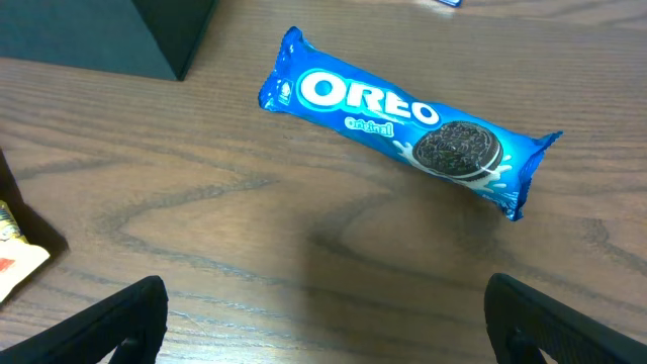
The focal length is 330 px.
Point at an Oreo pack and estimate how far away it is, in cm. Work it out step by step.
Location: (405, 120)
Opposite edges: (275, 62), (533, 174)
Span in the image = sqrt((533 - 275)^2 + (174 - 62)^2) = 281 px
Real span ≈ 17.1 cm
Depth = focal length * real span / span in the image = 330 * 17.1 / 281 = 20.1 cm
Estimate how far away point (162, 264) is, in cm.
20.0
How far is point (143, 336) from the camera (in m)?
0.087
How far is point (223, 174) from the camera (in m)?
0.223
